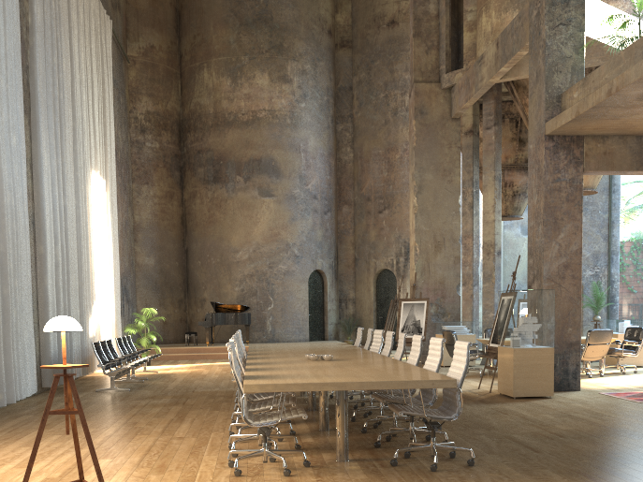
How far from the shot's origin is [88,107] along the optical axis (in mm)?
18337

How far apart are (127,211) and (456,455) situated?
1899 cm

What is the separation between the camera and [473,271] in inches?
809

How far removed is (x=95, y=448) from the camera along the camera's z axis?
7.72 meters

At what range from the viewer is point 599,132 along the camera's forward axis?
12609mm

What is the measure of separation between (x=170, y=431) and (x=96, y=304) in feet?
32.1

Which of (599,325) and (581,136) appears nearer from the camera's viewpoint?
(581,136)

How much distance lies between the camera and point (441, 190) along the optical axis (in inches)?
775

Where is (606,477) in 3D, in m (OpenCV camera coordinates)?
(2.16, 1.77, 5.99)

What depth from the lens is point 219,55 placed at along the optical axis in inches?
1037

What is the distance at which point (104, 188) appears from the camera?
19822 mm

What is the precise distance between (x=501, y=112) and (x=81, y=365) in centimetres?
1537

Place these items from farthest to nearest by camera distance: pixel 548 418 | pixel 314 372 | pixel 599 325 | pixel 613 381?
pixel 599 325 → pixel 613 381 → pixel 548 418 → pixel 314 372

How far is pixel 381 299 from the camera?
26864 mm

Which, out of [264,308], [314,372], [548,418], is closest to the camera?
[314,372]

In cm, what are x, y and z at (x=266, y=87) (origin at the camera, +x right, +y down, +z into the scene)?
(-167, -455, 2612)

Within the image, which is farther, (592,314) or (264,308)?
(264,308)

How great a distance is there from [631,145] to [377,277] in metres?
14.7

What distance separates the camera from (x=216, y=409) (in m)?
10.8

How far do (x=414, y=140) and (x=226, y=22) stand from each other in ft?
30.3

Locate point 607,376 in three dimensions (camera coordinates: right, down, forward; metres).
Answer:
(5.29, 2.48, 14.99)

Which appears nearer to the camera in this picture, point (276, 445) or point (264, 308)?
point (276, 445)

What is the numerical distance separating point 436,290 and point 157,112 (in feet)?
38.3
